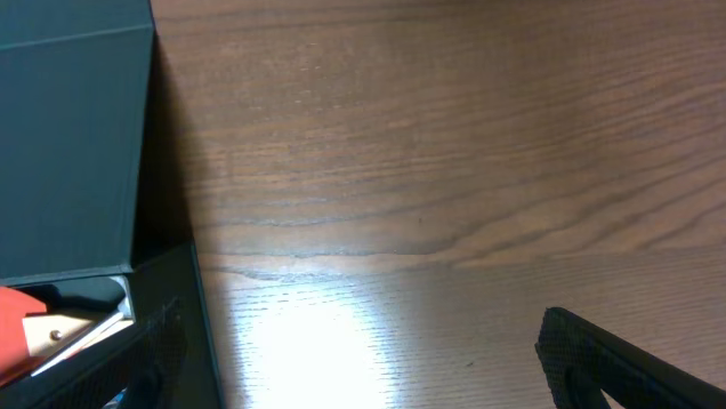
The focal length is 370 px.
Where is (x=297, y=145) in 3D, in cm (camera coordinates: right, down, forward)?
(-5.1, -4.6, 28.6)

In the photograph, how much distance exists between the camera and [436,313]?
0.304 metres

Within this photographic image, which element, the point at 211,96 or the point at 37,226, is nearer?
the point at 37,226

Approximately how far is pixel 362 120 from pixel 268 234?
4.60 inches

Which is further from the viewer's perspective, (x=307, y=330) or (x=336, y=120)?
(x=307, y=330)

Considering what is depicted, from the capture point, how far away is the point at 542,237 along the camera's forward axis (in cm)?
29.4

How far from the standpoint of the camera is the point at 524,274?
29.8cm

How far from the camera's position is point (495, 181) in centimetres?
28.8

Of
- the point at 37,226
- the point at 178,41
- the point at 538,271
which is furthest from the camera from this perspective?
the point at 538,271

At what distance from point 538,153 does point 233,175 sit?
9.34 inches

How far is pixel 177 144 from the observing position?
28.8 centimetres

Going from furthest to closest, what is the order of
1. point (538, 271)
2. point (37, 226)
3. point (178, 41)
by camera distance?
point (538, 271)
point (178, 41)
point (37, 226)

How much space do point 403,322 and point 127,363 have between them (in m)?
0.256

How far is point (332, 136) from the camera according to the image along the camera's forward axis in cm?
28.5

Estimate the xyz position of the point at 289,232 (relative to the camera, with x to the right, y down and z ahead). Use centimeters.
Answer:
(-5.9, 2.2, 29.6)

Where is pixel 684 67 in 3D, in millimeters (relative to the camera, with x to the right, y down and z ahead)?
(238, -101, 274)

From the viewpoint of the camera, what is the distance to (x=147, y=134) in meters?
0.287

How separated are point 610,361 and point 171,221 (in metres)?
0.303

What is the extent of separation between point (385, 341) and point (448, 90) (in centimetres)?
20.6

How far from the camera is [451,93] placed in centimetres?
27.9

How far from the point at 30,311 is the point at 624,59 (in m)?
0.506

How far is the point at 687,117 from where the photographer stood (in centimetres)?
27.9

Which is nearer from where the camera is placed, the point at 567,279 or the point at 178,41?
the point at 178,41
